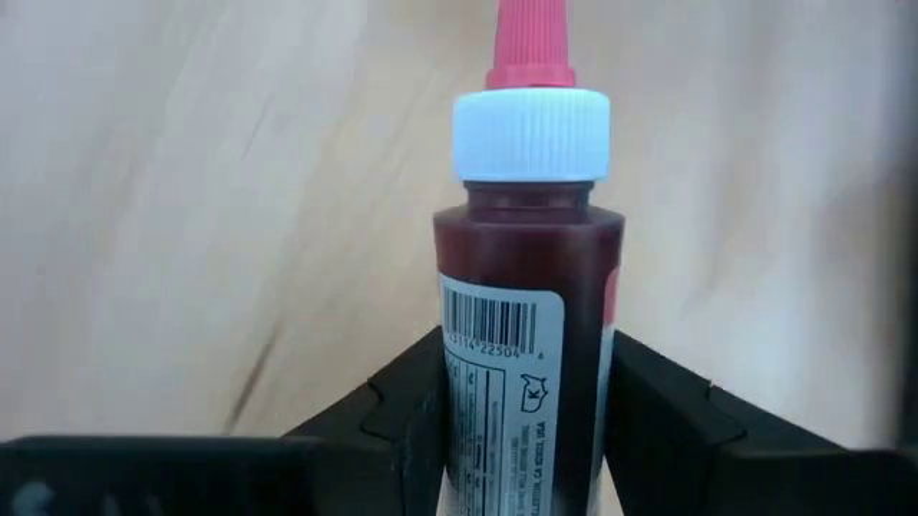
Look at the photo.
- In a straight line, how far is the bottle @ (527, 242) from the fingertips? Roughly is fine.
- About 4cm straight-line.
